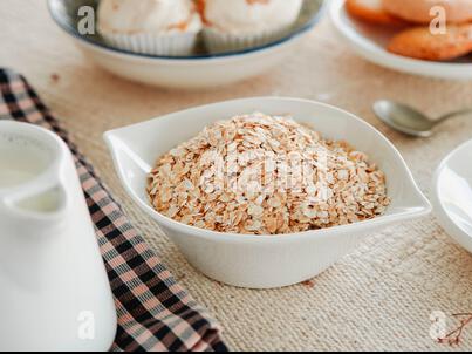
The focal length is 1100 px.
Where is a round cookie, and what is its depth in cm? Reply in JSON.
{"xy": [438, 42], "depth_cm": 74.2}
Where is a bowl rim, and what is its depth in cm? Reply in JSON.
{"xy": [246, 237], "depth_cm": 55.0}
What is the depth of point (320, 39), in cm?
86.9
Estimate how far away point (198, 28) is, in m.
0.74
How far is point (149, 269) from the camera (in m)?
0.59
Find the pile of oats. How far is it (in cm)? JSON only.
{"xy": [266, 178], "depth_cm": 58.7}
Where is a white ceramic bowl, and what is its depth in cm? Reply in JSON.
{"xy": [252, 247], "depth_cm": 55.6}
